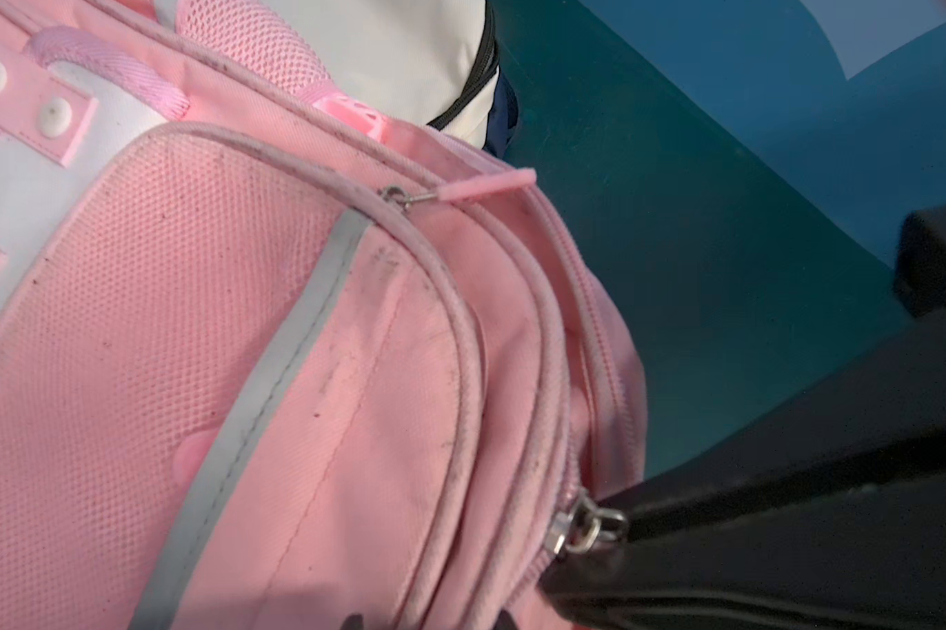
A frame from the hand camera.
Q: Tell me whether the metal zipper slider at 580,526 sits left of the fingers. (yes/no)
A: no
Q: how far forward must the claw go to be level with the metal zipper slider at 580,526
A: About 0.007 meters along the axis.
